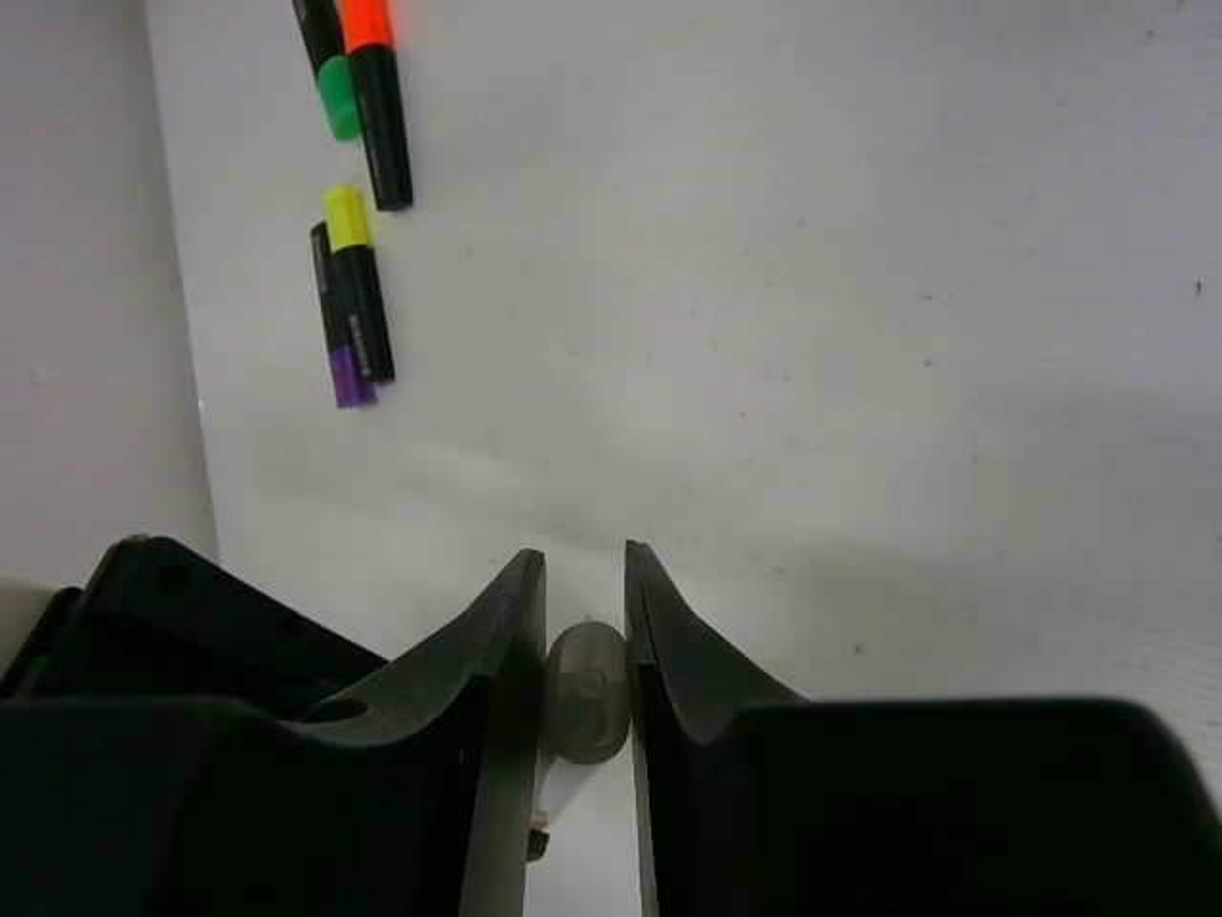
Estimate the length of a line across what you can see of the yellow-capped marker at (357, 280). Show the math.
Actual span ≈ 10.4 cm
Opposite edges: (340, 185), (375, 381)
Span in the image = √((375 - 340)² + (381 - 185)²) = 199 px
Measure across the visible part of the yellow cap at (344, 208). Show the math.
Actual span ≈ 3.2 cm
Opposite edges: (340, 186), (351, 245)
Span in the image = √((351 - 340)² + (245 - 186)²) = 60 px
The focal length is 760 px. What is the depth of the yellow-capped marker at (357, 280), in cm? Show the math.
Depth = focal length × actual span / span in the image = 760 × 10.4 / 199 = 39.7 cm
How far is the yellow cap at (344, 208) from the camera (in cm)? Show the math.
Depth = focal length × actual span / span in the image = 760 × 3.2 / 60 = 40.5 cm
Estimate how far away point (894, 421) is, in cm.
21.3
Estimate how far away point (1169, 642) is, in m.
0.174
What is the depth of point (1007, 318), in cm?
18.7
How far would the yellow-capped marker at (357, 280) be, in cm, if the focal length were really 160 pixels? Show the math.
Depth = focal length × actual span / span in the image = 160 × 10.4 / 199 = 8.4 cm
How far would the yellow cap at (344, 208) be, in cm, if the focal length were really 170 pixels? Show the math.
Depth = focal length × actual span / span in the image = 170 × 3.2 / 60 = 9.1 cm
